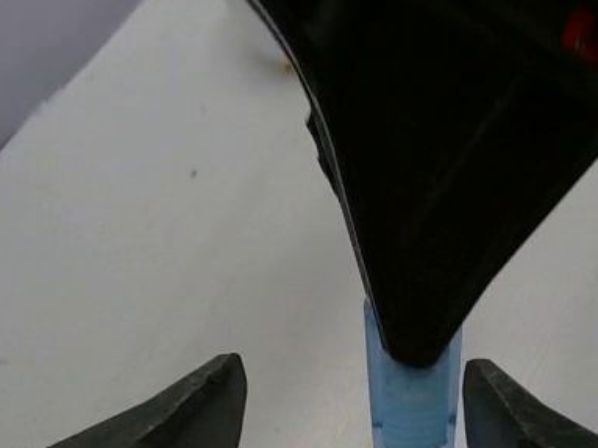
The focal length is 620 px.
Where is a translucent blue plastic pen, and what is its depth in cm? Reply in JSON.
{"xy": [414, 401], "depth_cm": 17.1}
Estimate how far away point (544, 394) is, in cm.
34.2
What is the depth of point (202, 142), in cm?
51.6
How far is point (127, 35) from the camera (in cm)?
62.6
